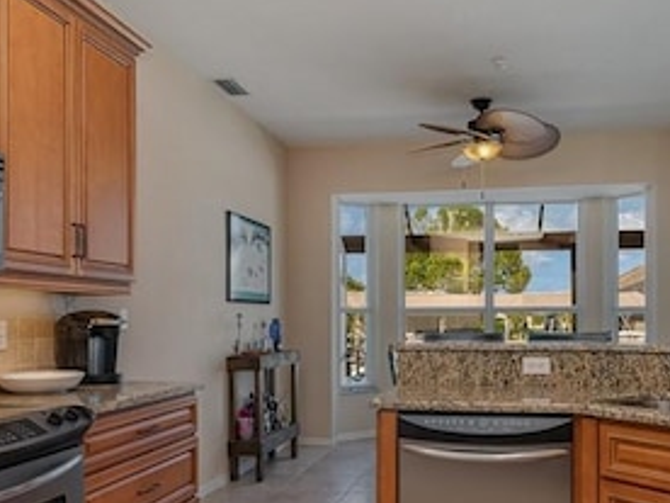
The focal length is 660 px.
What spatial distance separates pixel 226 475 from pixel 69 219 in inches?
102

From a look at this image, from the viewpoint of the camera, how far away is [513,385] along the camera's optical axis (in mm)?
2669

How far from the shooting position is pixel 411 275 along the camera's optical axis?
6670 mm

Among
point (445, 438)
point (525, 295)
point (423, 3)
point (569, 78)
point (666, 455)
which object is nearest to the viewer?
point (666, 455)

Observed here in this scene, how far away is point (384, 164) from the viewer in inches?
235

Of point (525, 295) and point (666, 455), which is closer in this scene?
point (666, 455)

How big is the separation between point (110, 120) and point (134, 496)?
1.59 metres

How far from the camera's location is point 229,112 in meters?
5.06

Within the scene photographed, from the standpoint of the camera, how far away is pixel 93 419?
2.29m

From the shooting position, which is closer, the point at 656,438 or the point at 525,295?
the point at 656,438

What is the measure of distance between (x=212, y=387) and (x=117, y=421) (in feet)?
6.99

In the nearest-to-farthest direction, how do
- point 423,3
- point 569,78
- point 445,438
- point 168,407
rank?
point 445,438 → point 168,407 → point 423,3 → point 569,78

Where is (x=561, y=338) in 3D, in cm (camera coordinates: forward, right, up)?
(319, 115, -45)

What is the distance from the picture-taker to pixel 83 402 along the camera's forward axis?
7.86 feet

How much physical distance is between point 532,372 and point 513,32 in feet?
6.42

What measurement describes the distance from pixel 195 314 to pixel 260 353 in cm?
72

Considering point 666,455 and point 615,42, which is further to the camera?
point 615,42

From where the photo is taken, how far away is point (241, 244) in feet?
17.0

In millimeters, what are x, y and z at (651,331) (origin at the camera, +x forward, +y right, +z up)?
(5432, 2767, -704)

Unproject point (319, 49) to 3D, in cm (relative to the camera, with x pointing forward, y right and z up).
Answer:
(400, -6, 113)

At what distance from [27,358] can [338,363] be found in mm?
3444

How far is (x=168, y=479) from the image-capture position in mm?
2802

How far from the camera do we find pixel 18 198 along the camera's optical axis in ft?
8.25
